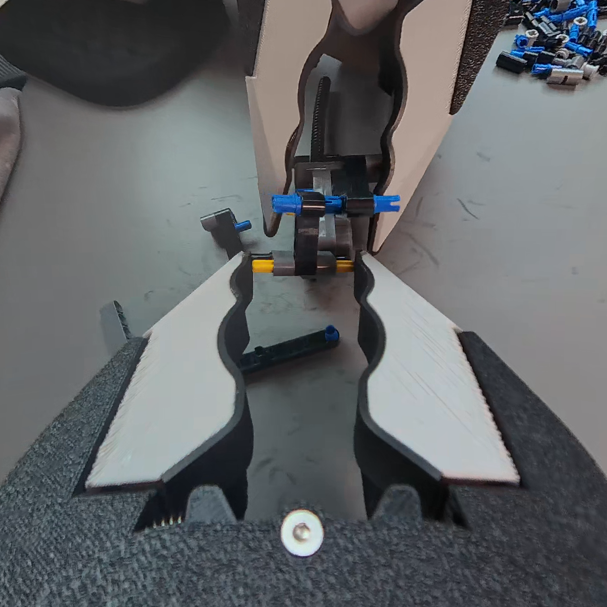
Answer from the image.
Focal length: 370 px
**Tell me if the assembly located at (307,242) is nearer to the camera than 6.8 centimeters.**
no

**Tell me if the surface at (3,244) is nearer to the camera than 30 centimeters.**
yes

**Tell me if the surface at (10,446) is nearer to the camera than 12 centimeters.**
no

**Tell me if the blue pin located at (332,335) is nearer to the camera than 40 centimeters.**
yes

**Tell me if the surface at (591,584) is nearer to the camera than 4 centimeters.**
no

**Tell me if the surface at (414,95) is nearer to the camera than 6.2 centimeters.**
no

